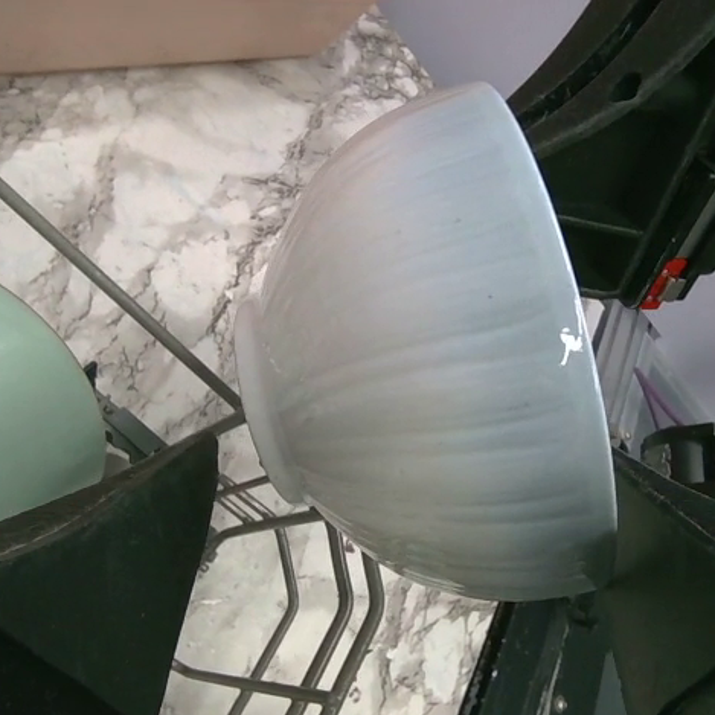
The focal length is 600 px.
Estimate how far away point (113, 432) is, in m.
0.251
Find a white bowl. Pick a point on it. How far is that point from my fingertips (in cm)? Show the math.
Where the fingertips would meet: at (394, 449), depth ≈ 14.9 cm
White bowl: at (418, 366), depth ≈ 10.2 cm
Forward = object depth − fingertip depth = 10.2 − 14.9 = -4.7 cm
Right of the fingertips ≈ 0.6 cm
Down from the fingertips ≈ -2.0 cm
Total distance = √(forward² + right² + down²) = √((-4.7)² + 0.6² + (-2.0)²) = 5.1 cm
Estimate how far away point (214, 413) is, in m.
0.367
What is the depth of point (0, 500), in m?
0.189
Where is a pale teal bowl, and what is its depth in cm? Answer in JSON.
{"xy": [14, 418], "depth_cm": 18.6}
